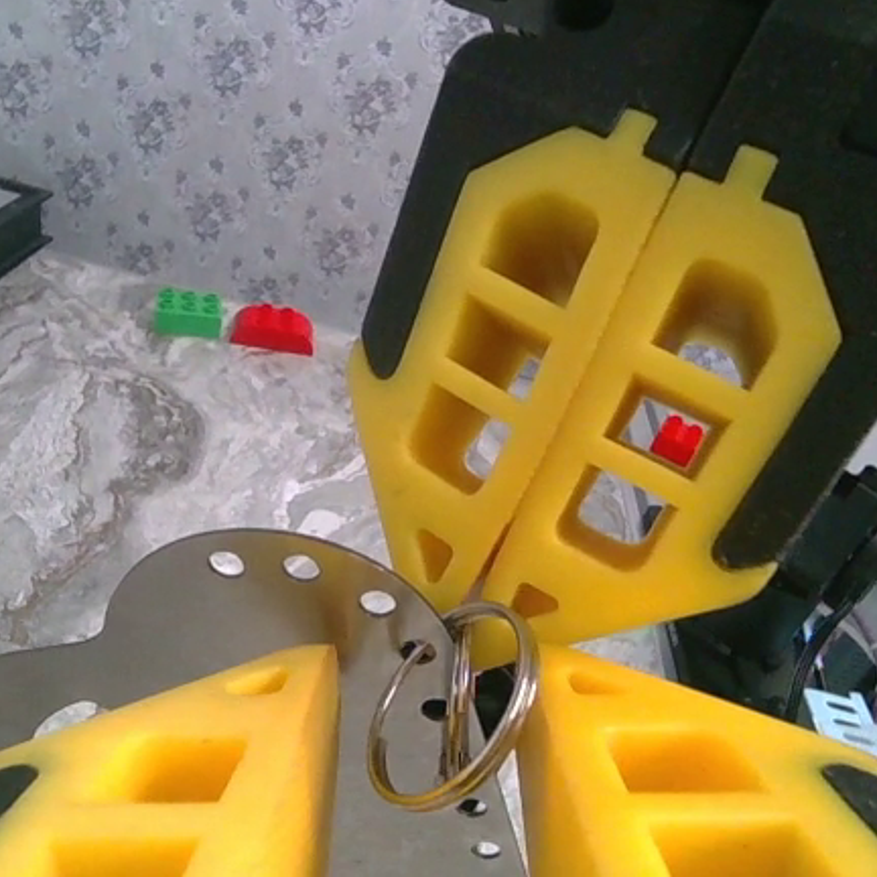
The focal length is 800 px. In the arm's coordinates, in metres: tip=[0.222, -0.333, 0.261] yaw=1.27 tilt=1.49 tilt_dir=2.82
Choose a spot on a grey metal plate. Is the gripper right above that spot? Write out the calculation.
Grey metal plate: at (183, 622)
Where the gripper would land: (410, 725)
Offset right in the picture ≈ -0.029 m
Offset up in the picture ≈ 0.003 m
Picture right, in the arm's axes = (cos(yaw), sin(yaw)) = (cos(1.27), sin(1.27)) = (0.296, 0.955)
Picture up, in the arm's axes = (-sin(yaw), cos(yaw)) = (-0.955, 0.296)
Move = offset right × picture right + offset up × picture up = -0.029 × (0.296, 0.955) + 0.003 × (-0.955, 0.296) = (-0.011, -0.027) m
New position = tip + move = (0.222, -0.333) + (-0.011, -0.027) = (0.211, -0.360) m
Length of the move = √((-0.011)² + (-0.027)²) = 0.029 m
Lined up (within 0.02 m)? 0.029 ≥ 0.02, so no
